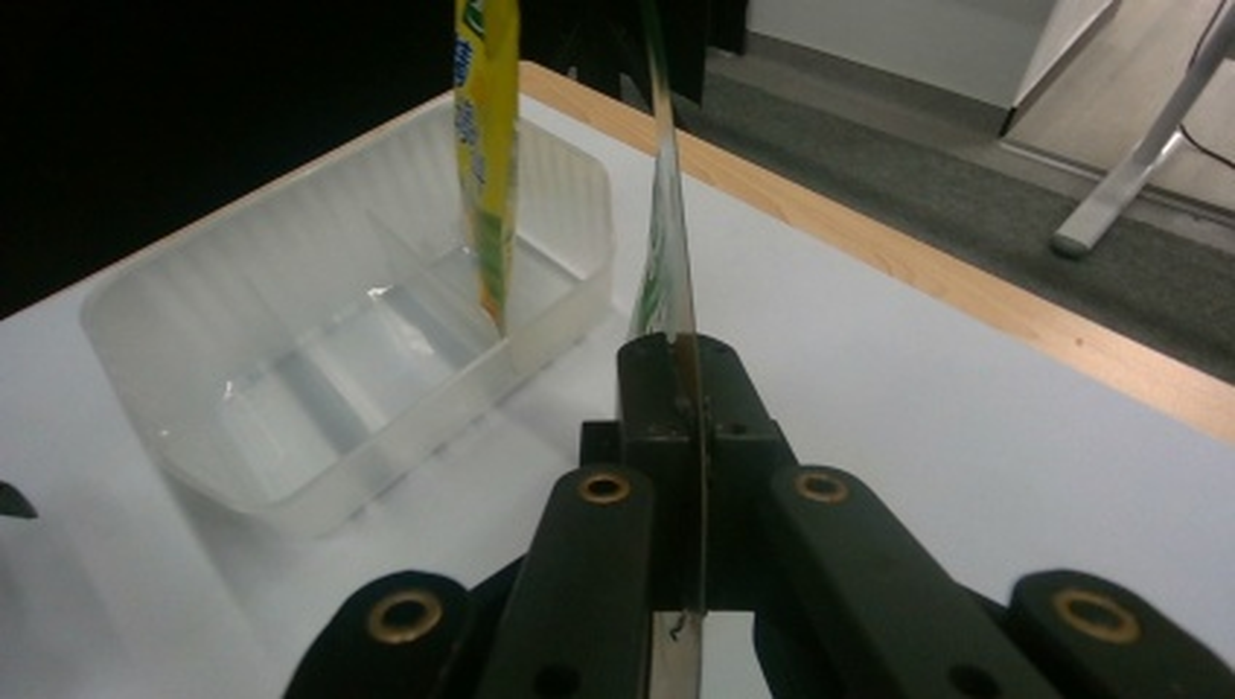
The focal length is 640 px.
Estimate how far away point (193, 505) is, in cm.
32.2
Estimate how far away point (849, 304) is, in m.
0.375
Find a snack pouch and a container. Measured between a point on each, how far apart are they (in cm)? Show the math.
Snack pouch: at (482, 170), depth ~ 26.6 cm
Container: at (301, 350), depth ~ 38.2 cm
Gap in the image plane ~ 15.4 cm
Depth gap = 38.2 - 26.6 = 11.6 cm
Straight-line distance = sqrt(gap in the image plane**2 + depth gap**2) = sqrt(15.4**2 + 11.6**2) = 19.3 cm
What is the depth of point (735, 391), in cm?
8.9
